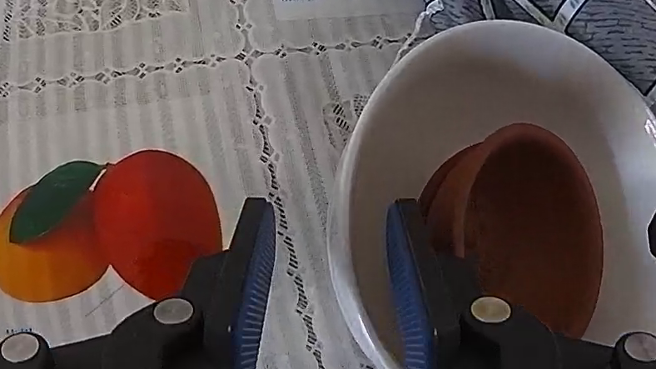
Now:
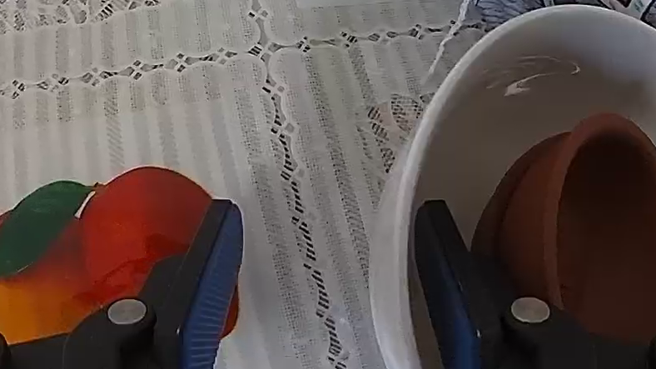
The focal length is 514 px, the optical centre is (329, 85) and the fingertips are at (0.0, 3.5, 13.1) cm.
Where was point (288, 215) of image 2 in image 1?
[265, 191]
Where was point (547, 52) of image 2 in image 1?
[473, 59]
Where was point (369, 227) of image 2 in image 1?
[333, 203]
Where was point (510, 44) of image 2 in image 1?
[439, 53]
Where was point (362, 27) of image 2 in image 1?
[330, 38]
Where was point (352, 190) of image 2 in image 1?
[319, 172]
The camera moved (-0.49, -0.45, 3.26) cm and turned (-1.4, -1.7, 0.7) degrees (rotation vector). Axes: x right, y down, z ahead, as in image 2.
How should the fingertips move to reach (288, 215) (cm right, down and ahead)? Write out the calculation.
Match in image 1: (265, 191)
Lens distortion: small
With the camera's turn undone = (265, 191) rotated by (1.4, 1.7, -0.7) degrees = (282, 178)
Shift in y = 178 - 215 = -37 px
Pixels from centre = 178 - 85 = 93 px
Depth = (focal length * move down - pixels from centre * move ahead) / shift = (514 * (-0.45) - 93 * 3.26) / (-37) = (-231.3 - 303.18) / (-37) = -534.48 / (-37) = 14.4 cm
Right of the camera = (x - centre x) * depth / focal length = (288 - 329) * 14.4 / 514 = -1.1 cm
Down from the camera = (y - centre y) * depth / focal length = (215 - 85) * 14.4 / 514 = 3.6 cm
From the fingertips = (right, down, depth) - fingertips = (-1.1, 3.6, 14.4) - (0.0, 3.5, 13.1) = (-1.1, 0.1, 1.3) cm
If I closed now, would that point be between the fingertips? maybe
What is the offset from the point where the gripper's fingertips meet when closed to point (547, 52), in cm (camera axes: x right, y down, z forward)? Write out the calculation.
Match in image 1: (473, 59)
Lens distortion: too large to triangulate
Estimated depth ~ 12.3 cm
Right of the camera ~ 5.6 cm
Down from the camera ~ -0.9 cm
From the fingertips = (right, down, depth) - fingertips = (5.6, -0.9, 12.3) - (0.0, 3.5, 13.1) = (5.6, -4.4, -0.8) cm
If I closed now, would that point be between the fingertips? no
